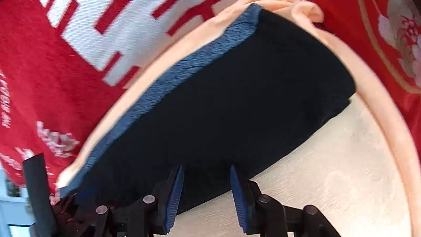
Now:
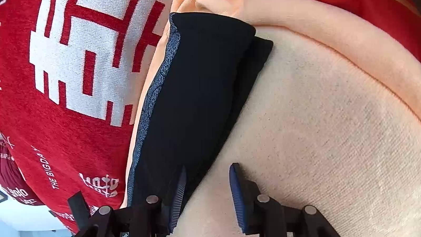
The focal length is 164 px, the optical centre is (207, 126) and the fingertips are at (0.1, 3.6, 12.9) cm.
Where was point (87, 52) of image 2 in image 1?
out of view
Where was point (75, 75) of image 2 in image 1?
[98, 1]
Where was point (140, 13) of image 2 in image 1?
out of view
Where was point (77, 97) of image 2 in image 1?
[83, 29]
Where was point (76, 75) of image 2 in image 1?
[99, 2]
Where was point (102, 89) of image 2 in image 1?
[120, 33]
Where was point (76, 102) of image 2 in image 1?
[78, 35]
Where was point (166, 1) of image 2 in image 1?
out of view
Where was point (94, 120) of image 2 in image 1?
[87, 66]
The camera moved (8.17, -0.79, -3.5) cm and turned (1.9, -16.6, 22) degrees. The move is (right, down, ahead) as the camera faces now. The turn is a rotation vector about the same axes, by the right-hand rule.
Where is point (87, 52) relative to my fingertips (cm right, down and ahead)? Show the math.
Match in image 1: out of view, so can't triangulate
Estimated depth ≈ 17.9 cm
Right of the camera ≈ -18.2 cm
Down from the camera ≈ -11.2 cm
Offset = (right, down, depth) - fingertips = (-18.2, -11.2, 17.9) - (0.1, 3.6, 12.9) = (-18.3, -14.8, 5.0) cm
Between the fingers? no
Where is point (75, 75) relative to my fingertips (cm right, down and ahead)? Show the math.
Match in image 1: (98, 1)
Lens distortion: significant, but it mostly cancels in the depth
Without the rotation = (98, 1) rotated by (-1.9, 16.6, -22) degrees = (128, 61)
Shift in x = 128 - 75 = 53 px
Pixels from centre = 128 - 207 = -79 px
Depth = (focal length * move right - pixels from centre * move ahead) / shift = (164 * 8.17 - (-79) * (-3.5)) / 53 = (1339.88 - 276.5) / 53 = 1063.38 / 53 = 20.1 cm
Right of the camera ≈ -22.6 cm
Down from the camera ≈ -8.6 cm
Offset = (right, down, depth) - fingertips = (-22.6, -8.6, 20.1) - (0.1, 3.6, 12.9) = (-22.7, -12.2, 7.2) cm
Between the fingers? no
